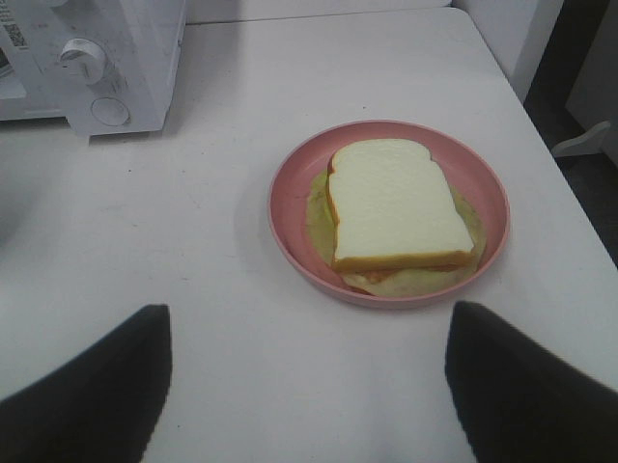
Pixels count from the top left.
### How much distance separates the camera from the spot at pixel column 506, row 373 in inches?
3.6

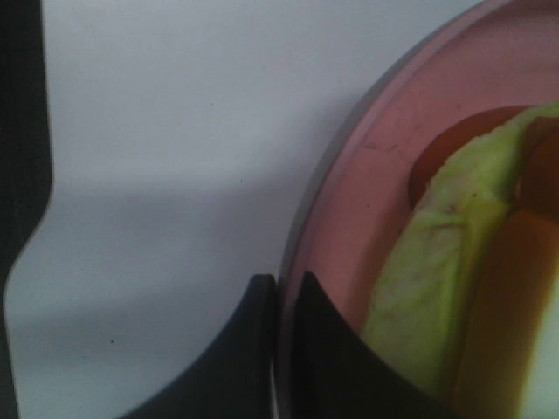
### How much distance separates the camera from the spot at pixel column 493, row 154 in inches?
4.7

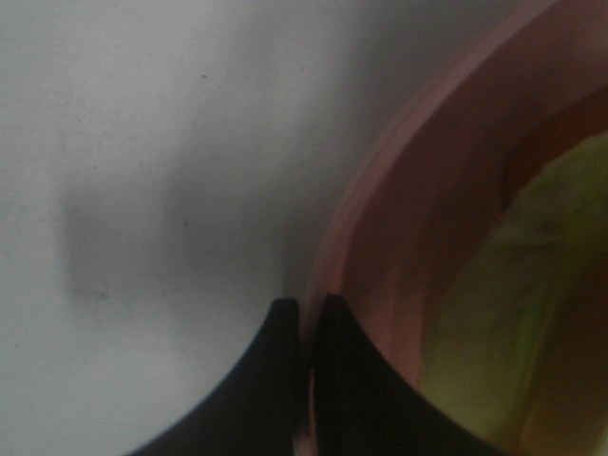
### How much distance separates the camera from the spot at pixel column 542, row 304 in inches?
4.6

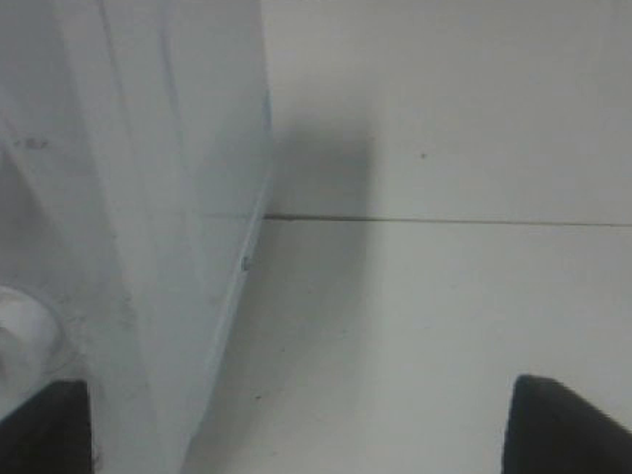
### How much distance separates the camera from the spot at pixel column 292, row 215 in inches?
20.6

